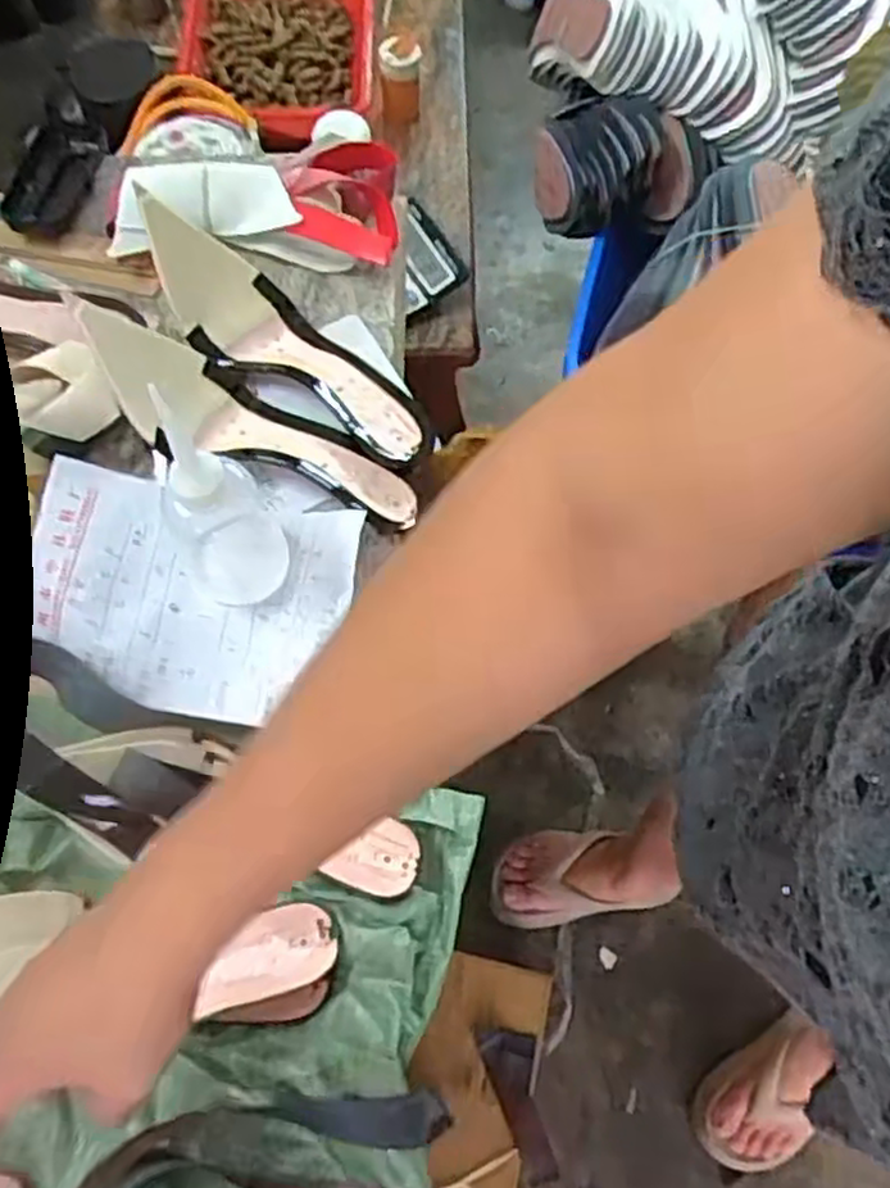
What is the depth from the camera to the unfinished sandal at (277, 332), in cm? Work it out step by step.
Edges: (141, 215), (426, 445)
Actual span parallel to the image plane ≈ 24.9 cm
Span in the image = sqrt((426 - 141)^2 + (445 - 215)^2) = 366 px
Focal length ≈ 900 px
Depth = focal length * actual span / span in the image = 900 * 24.9 / 366 = 61.2 cm
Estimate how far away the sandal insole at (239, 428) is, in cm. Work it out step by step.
Edges: (68, 305), (416, 520)
Actual span parallel to the image plane ≈ 26.5 cm
Span in the image = sqrt((416 - 68)^2 + (520 - 305)^2) = 409 px
Depth = focal length * actual span / span in the image = 900 * 26.5 / 409 = 58.3 cm
